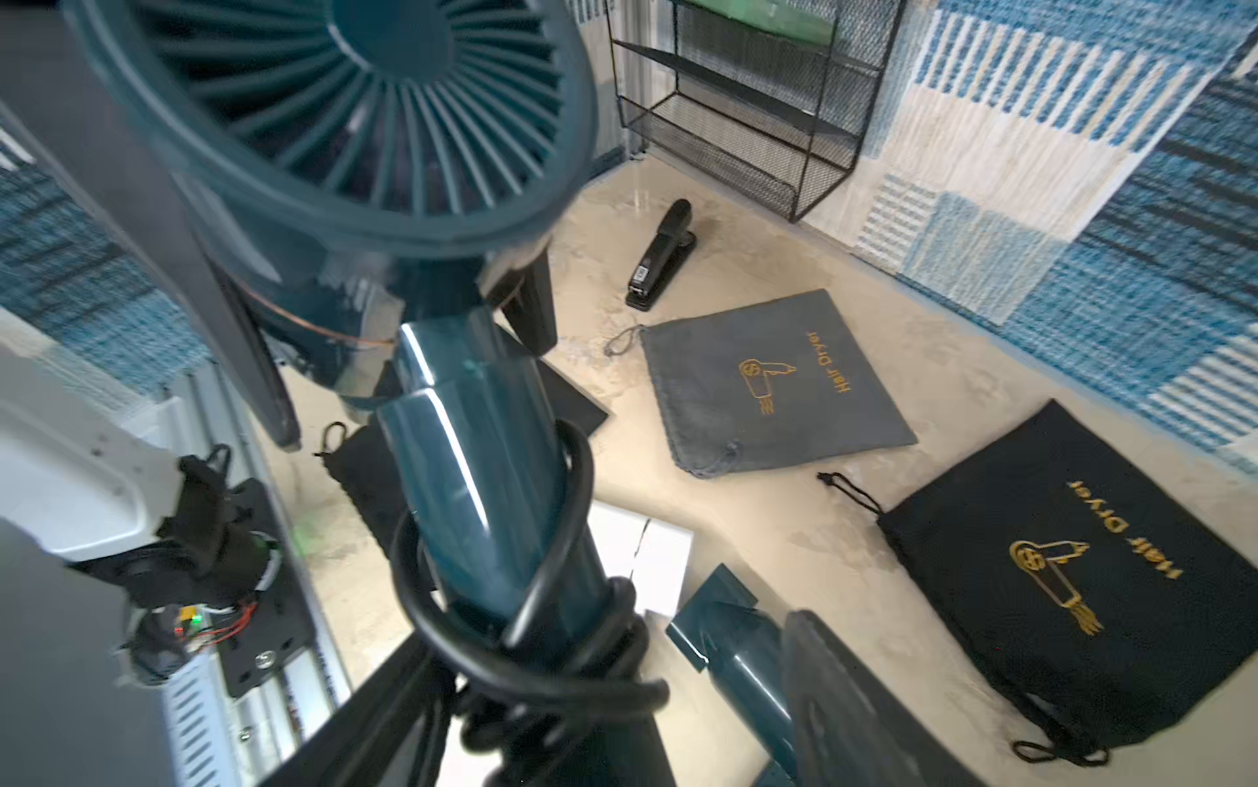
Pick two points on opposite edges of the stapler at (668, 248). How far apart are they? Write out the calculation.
Real size ~ 15.4 cm
Edges: (633, 307), (691, 211)
Size in pixels = sqrt((691 - 633)**2 + (307 - 211)**2) = 112 px
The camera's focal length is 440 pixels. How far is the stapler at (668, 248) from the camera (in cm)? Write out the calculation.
Depth = focal length * real size / size in pixels = 440 * 15.4 / 112 = 60.5 cm
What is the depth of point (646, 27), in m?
0.69
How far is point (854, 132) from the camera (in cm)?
54.3
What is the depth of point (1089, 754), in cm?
32.4
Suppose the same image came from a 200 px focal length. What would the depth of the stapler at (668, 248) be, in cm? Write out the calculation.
Depth = focal length * real size / size in pixels = 200 * 15.4 / 112 = 27.5 cm
